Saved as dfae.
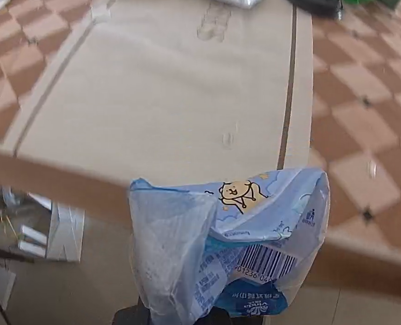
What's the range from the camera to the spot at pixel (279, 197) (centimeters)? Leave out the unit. 8.6
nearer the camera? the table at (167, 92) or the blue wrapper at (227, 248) blue wrapper
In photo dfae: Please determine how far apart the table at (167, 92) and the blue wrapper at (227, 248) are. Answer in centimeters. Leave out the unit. 16.4
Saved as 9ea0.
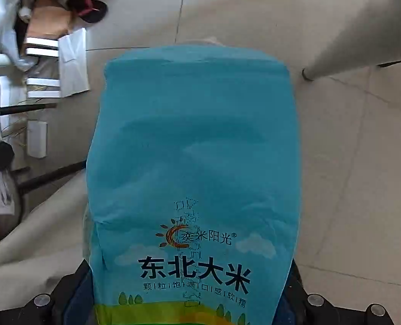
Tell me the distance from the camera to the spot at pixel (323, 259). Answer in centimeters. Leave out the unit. 61.6
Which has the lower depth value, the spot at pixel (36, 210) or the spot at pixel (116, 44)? spot at pixel (36, 210)
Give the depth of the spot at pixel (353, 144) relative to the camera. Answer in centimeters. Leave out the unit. 54.7
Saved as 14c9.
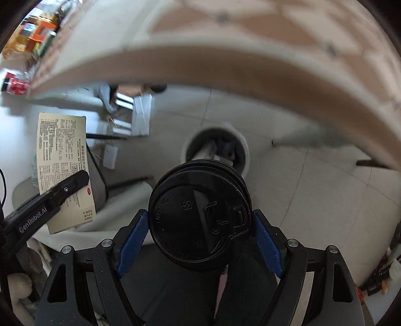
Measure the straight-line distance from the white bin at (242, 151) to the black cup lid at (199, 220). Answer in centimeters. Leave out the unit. 44.6
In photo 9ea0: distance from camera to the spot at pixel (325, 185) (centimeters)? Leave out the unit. 58.5
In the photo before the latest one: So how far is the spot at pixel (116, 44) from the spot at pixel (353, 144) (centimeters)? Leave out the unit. 75.2
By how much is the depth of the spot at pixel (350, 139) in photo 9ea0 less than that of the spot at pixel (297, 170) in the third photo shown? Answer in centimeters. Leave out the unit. 10.4
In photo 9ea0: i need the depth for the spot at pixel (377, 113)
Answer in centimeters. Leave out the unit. 51.3
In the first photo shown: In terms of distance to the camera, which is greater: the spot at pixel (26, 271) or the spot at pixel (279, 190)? spot at pixel (26, 271)
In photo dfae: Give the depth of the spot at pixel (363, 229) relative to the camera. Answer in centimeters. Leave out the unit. 17.4
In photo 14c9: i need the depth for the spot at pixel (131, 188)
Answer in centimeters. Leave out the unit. 66.9
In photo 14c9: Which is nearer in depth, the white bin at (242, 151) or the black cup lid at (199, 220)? black cup lid
